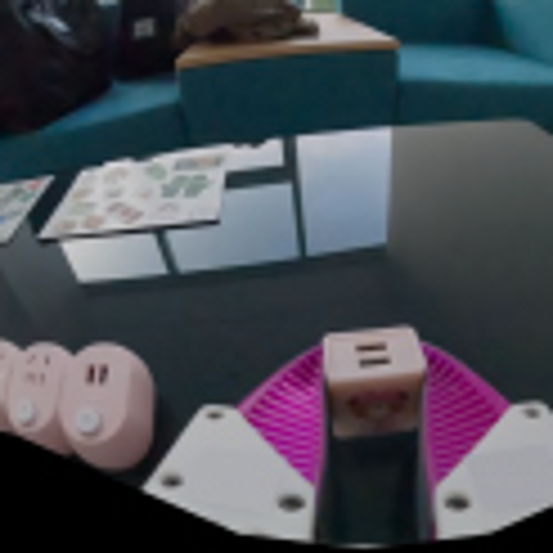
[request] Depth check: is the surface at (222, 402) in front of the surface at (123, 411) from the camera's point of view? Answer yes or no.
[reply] No.
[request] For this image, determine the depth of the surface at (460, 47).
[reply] 103.2 cm.
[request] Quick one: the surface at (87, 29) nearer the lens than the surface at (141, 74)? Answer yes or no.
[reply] Yes.
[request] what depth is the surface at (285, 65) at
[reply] 68.0 cm.
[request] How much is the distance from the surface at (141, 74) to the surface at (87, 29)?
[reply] 24.4 cm.
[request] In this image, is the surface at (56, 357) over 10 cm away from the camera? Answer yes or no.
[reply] Yes.
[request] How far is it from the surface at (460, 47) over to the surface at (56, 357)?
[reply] 136.4 cm.
